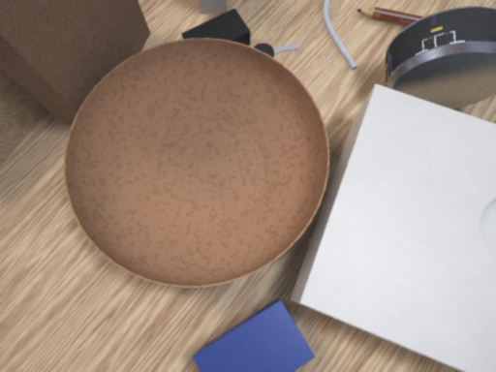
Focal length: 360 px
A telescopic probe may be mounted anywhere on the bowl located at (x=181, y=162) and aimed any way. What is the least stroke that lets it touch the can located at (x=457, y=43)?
2.4 inches
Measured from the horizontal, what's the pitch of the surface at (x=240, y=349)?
0 degrees
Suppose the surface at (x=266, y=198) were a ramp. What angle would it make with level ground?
25 degrees
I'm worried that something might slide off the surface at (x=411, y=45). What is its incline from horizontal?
58 degrees
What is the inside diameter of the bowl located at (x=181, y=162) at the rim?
6.9 inches
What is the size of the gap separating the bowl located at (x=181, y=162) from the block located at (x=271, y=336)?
0.9 inches
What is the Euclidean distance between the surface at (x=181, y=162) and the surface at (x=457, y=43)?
8.2 inches
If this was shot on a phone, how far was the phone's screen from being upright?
74 degrees
